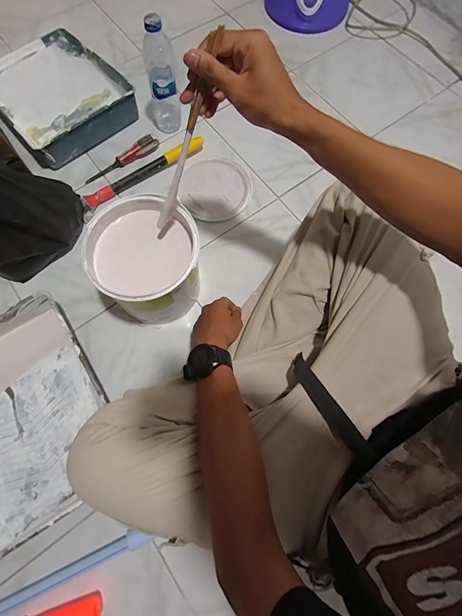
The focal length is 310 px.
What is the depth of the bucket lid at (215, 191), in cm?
72.9
